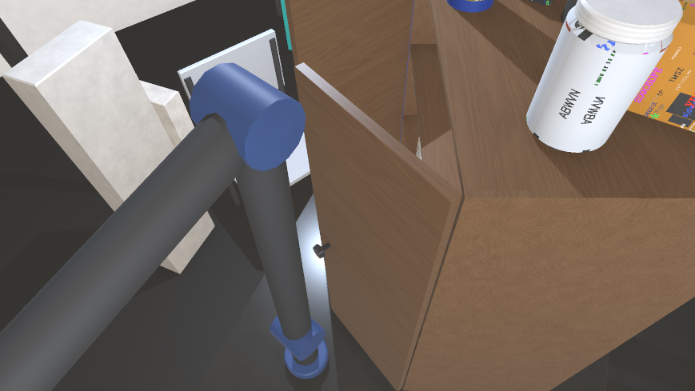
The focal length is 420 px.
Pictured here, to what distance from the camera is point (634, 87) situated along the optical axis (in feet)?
1.100

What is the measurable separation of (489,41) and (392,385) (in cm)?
77.1

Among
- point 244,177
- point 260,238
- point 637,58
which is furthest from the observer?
point 260,238

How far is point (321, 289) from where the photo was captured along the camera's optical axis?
1115 mm

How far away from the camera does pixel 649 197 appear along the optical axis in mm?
365

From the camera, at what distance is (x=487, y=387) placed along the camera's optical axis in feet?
3.004

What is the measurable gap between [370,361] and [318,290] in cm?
22.4

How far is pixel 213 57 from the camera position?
1618mm

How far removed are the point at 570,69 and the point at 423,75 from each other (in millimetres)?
437

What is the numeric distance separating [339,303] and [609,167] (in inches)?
27.06

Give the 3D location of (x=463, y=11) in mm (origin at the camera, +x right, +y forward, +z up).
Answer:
(149, 549, 237)

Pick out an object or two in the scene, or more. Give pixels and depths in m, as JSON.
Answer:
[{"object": "jar", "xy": [600, 67], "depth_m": 0.323}]

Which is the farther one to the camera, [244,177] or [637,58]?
[244,177]

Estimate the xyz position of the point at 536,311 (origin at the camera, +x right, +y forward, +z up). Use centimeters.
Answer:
(25.4, 57.1, -15.6)

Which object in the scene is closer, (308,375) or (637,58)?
(637,58)

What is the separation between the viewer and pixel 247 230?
84.70 inches

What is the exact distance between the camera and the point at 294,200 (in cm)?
225.7

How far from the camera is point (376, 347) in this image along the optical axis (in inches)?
35.20
